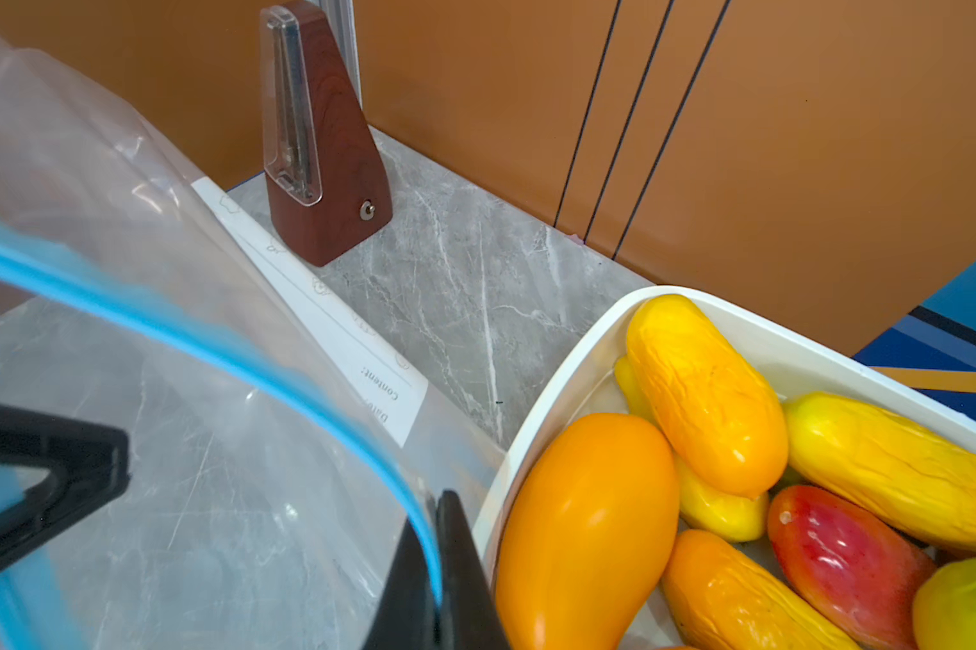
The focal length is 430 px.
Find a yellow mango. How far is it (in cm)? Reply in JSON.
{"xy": [934, 489], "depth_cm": 21.1}
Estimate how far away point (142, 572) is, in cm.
26.2
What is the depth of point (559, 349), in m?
0.372
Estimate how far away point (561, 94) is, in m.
0.410
